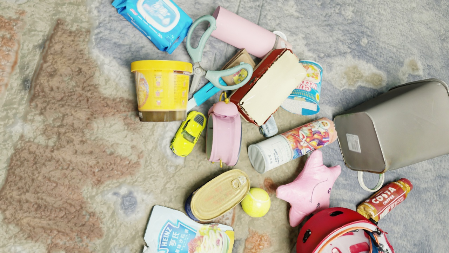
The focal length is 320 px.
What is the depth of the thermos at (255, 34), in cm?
74.6
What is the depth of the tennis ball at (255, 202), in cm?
72.4
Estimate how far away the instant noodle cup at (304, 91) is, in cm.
78.0
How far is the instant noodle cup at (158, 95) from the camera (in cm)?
63.8
